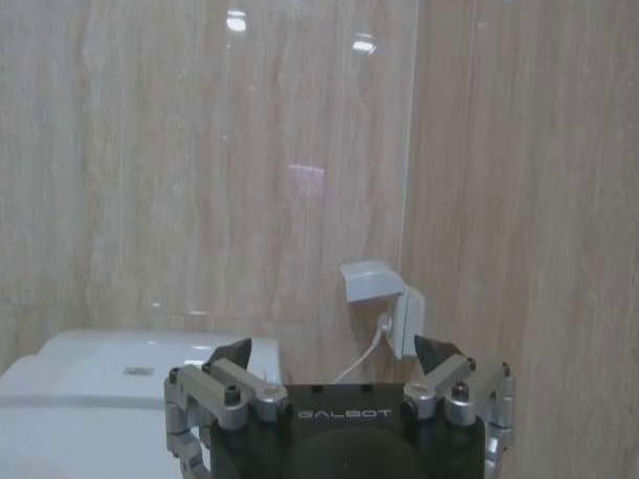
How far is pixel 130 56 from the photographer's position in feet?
2.434

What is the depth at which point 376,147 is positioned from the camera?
79.5cm

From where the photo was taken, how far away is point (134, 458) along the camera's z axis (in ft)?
1.337

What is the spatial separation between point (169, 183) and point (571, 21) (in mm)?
736

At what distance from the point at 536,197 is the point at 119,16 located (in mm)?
841

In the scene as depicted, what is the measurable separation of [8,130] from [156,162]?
0.996 feet

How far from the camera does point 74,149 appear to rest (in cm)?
73.5

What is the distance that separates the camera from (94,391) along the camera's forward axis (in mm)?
467

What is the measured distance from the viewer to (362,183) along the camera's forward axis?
2.608 feet

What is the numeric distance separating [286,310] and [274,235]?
135 millimetres

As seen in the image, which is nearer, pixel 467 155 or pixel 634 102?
pixel 634 102

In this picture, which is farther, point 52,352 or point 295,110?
point 295,110

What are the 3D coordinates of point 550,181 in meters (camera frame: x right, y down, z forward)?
(0.273, -0.051, 0.393)

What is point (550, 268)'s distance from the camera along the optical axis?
385 millimetres

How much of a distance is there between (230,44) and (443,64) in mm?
463

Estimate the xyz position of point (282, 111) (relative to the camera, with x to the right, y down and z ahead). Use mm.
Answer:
(-84, -220, 777)

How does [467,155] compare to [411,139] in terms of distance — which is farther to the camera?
[411,139]

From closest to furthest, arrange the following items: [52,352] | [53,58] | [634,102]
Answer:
[634,102] → [52,352] → [53,58]

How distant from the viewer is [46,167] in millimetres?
729

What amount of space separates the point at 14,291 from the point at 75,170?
0.777 feet

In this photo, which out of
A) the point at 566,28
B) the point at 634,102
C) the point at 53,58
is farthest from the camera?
the point at 53,58

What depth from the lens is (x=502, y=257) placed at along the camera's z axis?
0.471m

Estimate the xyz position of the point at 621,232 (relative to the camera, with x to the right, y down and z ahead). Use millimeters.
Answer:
(278, -5, 305)
